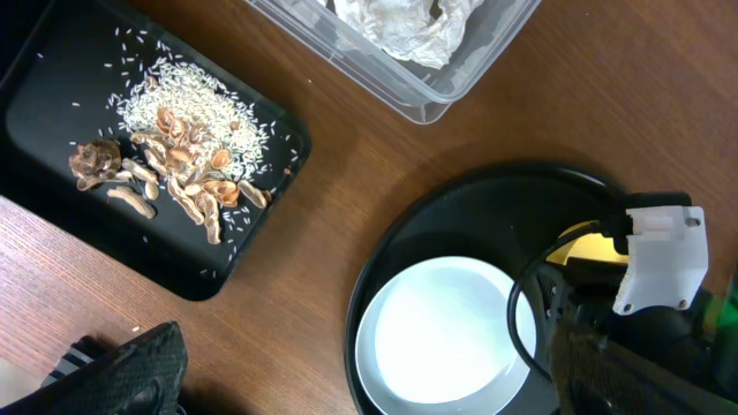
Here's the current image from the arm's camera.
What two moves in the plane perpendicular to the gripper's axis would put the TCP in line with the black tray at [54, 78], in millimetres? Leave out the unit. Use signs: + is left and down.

279, -31

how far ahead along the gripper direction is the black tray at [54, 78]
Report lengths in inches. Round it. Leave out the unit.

11

